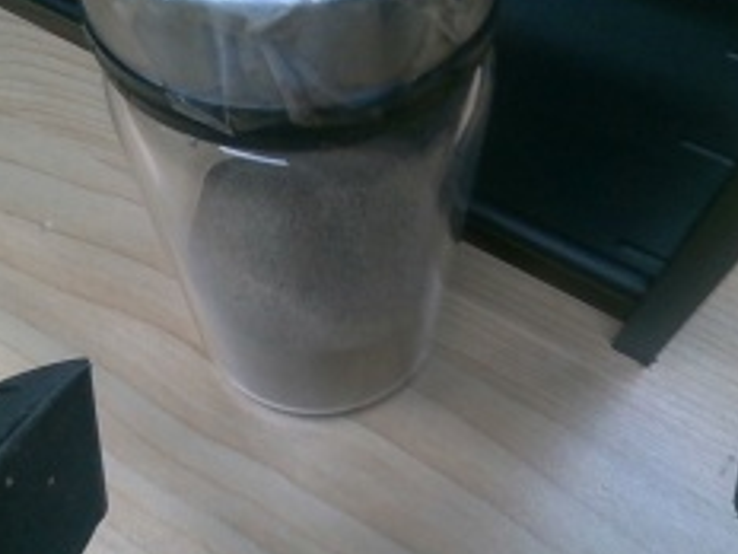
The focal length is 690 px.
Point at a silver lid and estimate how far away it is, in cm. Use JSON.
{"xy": [291, 33], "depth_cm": 7.2}
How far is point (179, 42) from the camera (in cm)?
7.5
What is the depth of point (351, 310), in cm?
12.1
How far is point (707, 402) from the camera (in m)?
0.162
